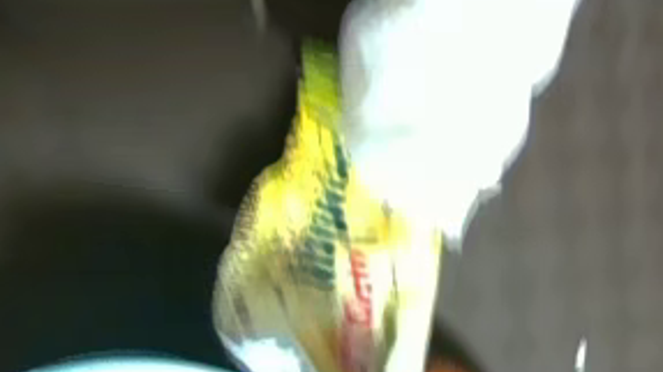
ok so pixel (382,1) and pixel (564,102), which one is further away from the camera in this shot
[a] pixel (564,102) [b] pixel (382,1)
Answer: a
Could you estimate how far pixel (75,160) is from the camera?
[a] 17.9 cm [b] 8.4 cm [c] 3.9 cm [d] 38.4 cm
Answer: a
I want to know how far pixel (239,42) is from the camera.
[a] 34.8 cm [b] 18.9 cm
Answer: b
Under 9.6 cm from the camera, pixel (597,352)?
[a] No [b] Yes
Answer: a
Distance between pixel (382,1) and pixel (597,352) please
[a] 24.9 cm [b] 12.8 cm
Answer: b
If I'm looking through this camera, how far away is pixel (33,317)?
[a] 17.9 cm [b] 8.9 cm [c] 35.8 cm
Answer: a
